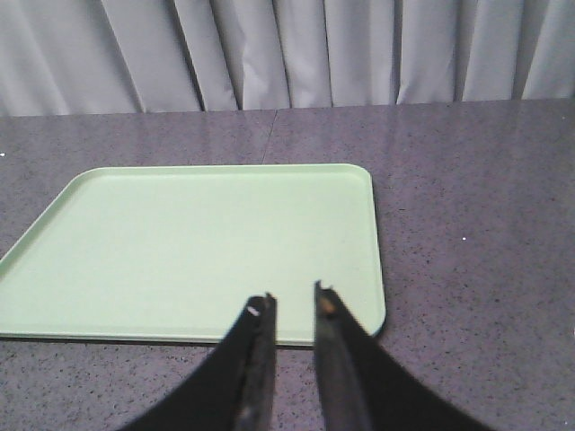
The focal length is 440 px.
Tell me which of the spot at pixel (284, 278) and the spot at pixel (119, 62) sits nearer to the lens.

The spot at pixel (284, 278)

Is the spot at pixel (215, 326) or the spot at pixel (193, 189) the nearer one?

The spot at pixel (215, 326)

Can you see whether the spot at pixel (141, 405) or the spot at pixel (487, 230) is farther from the camera?

The spot at pixel (487, 230)

Is the separation between the spot at pixel (548, 43) and the camera under 0.3 metres?

No

Calculate the distance from the spot at pixel (141, 405) to the spot at pixel (193, 189).

0.274 metres

